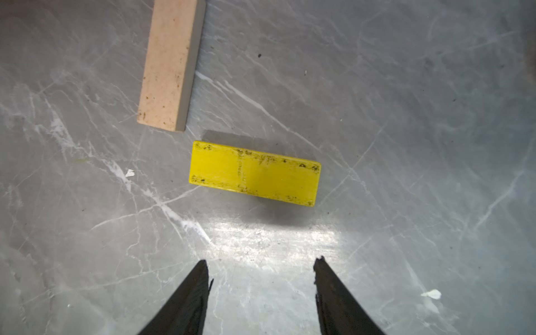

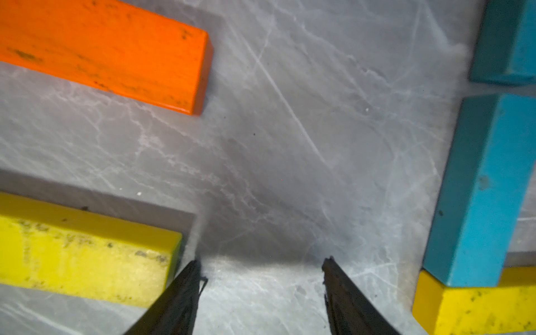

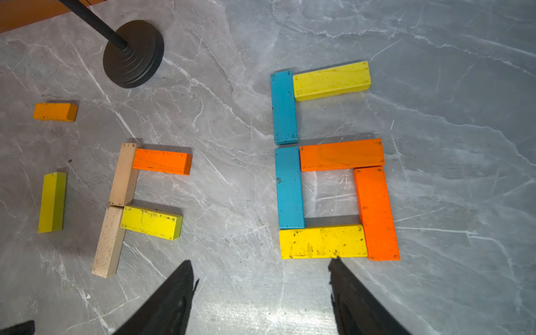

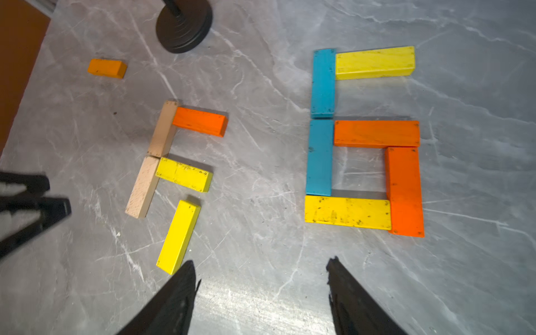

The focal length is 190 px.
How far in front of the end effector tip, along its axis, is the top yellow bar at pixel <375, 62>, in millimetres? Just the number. 208
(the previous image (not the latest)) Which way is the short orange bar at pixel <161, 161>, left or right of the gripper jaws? left
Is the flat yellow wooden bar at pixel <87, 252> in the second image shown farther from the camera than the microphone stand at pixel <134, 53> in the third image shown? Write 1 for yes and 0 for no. 0
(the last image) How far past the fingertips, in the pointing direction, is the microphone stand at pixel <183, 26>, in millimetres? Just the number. 342
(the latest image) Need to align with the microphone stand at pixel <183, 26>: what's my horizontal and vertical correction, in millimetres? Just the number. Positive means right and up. (-145, +144)
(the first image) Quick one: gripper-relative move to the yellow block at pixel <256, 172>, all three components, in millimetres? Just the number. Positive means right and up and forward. (-6, +24, +51)
